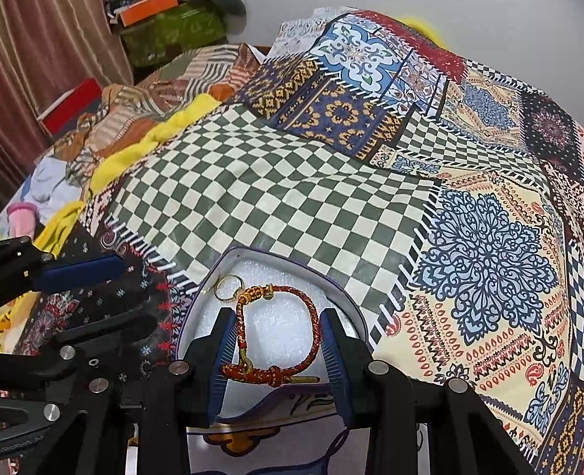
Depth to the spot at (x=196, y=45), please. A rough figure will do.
111 cm
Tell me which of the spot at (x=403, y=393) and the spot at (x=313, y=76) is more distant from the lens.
The spot at (x=313, y=76)
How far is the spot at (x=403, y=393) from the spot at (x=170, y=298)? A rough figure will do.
17 cm
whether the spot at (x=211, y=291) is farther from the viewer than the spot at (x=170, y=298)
No
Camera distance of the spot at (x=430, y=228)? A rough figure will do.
18 cm
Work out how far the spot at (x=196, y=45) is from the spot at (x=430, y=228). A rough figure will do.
150 cm
